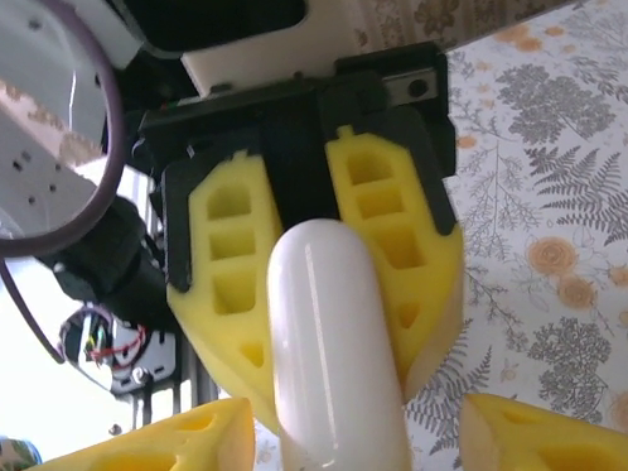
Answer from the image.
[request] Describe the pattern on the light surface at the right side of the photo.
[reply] grey ferns and plants with orange flowers
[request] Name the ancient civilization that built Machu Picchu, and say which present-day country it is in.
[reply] The Inca built Machu Picchu, which is in present-day Peru.
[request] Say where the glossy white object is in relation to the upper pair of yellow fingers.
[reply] between them, in front
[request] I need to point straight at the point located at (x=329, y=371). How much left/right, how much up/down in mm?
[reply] 5 to the left, then 15 up
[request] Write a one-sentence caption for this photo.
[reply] A robot gripper with yellow fingers holds a glossy, rounded object above a patterned surface.
